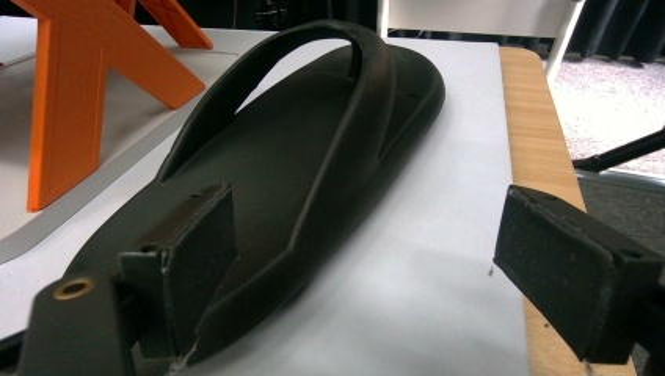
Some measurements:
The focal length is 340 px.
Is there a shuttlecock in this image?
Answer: No
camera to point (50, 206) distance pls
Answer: 17.0 centimeters
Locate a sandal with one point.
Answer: (300, 149)
